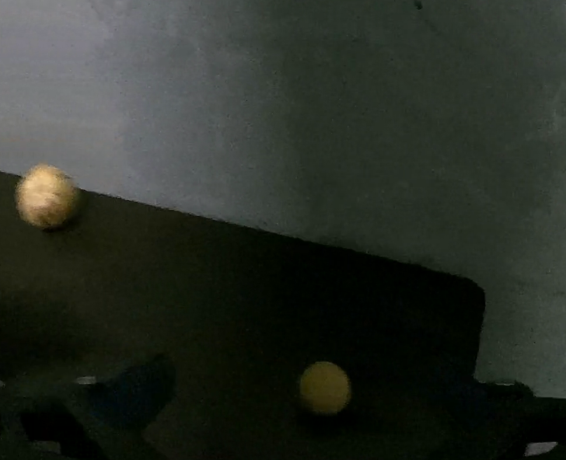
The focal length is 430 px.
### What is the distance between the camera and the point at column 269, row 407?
8.7 in.

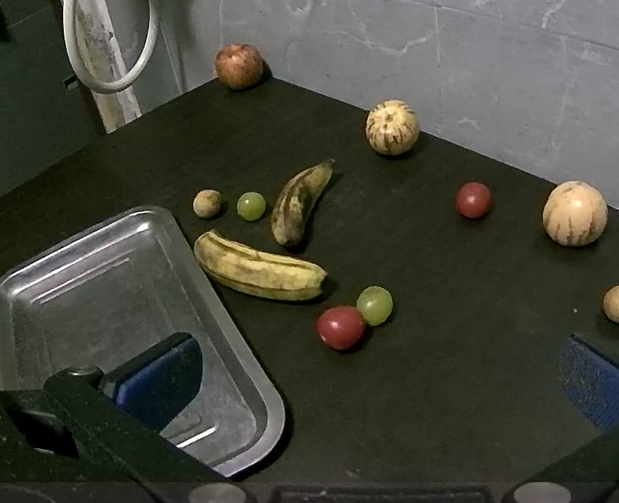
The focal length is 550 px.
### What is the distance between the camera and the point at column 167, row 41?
37.5 in.

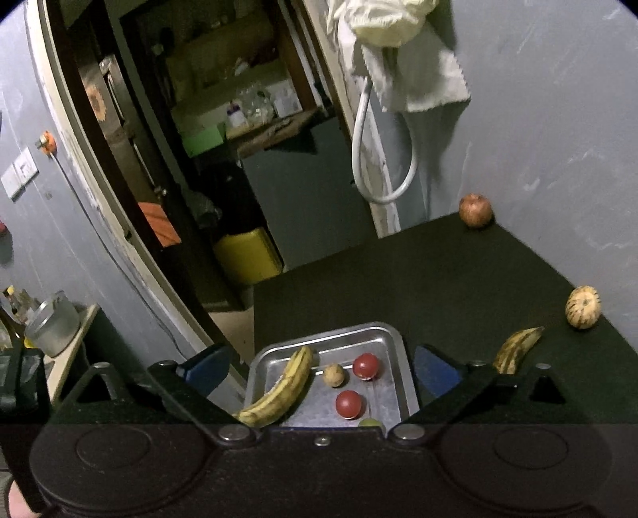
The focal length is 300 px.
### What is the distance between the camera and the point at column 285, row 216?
47.4 in.

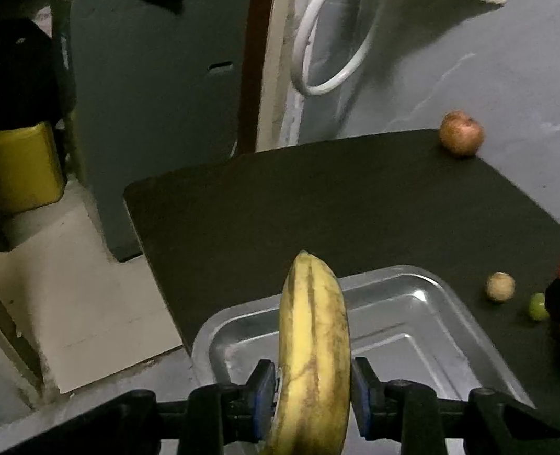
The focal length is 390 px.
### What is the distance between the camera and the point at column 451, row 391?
9.5 in.

